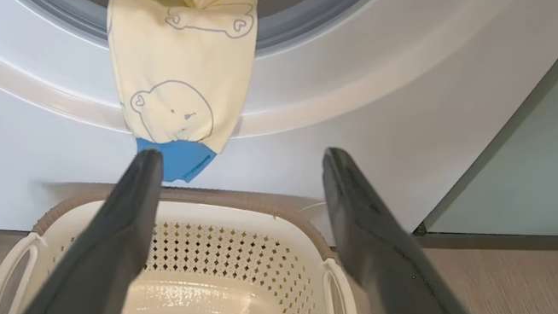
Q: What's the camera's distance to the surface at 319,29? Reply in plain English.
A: The surface at 319,29 sits about 0.317 metres away.
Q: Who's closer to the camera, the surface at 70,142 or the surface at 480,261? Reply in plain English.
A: The surface at 70,142 is closer to the camera.
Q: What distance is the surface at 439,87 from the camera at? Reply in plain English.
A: The surface at 439,87 sits about 0.345 metres away.
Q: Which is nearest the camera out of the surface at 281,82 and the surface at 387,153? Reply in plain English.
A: That would be the surface at 281,82.
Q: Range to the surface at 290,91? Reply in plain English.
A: Close to 0.364 metres.
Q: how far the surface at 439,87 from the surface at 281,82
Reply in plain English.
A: The distance is about 0.130 metres.
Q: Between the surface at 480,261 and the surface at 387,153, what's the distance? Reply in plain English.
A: Just about 0.327 metres.
